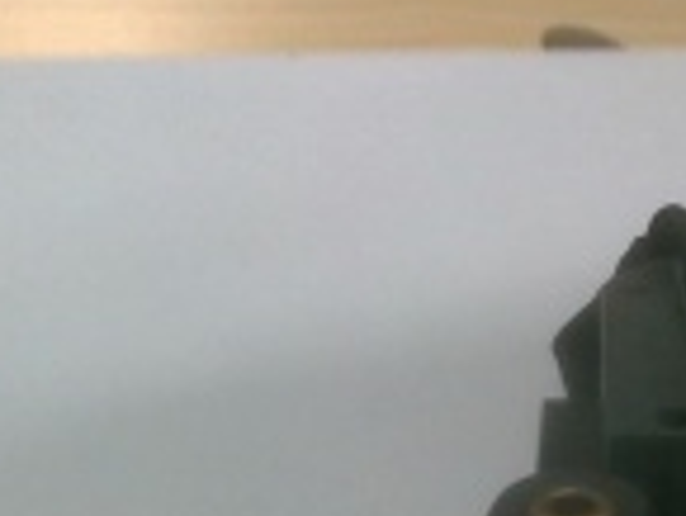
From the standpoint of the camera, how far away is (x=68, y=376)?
0.802 feet

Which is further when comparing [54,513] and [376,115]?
[376,115]

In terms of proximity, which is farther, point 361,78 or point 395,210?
point 361,78

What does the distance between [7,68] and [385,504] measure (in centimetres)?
16.3

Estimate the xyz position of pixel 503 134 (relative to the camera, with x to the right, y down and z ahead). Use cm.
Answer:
(5.4, -4.2, 34.7)

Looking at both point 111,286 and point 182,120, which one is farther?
point 182,120

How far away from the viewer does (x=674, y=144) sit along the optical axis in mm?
369

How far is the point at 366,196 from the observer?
30.9 cm

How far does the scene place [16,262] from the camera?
26.4 centimetres

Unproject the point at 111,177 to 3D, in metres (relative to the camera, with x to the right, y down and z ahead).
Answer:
(-0.058, -0.021, 0.291)

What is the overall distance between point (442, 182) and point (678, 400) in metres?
0.243

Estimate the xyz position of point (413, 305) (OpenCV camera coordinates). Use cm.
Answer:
(2.0, 1.3, 28.2)

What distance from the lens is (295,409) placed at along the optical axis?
0.820 feet

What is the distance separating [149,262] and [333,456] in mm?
69

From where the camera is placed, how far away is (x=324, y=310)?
0.900 ft

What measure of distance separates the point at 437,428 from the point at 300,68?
141 millimetres

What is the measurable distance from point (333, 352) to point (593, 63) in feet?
0.628

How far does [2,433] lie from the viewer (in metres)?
0.231

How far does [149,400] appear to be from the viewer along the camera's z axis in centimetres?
24.4

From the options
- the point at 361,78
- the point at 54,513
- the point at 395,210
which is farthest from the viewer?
the point at 361,78

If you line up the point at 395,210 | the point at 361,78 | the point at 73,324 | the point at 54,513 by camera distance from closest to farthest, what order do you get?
1. the point at 54,513
2. the point at 73,324
3. the point at 395,210
4. the point at 361,78

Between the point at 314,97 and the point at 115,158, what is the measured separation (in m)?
0.069

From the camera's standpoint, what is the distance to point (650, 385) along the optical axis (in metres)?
0.084
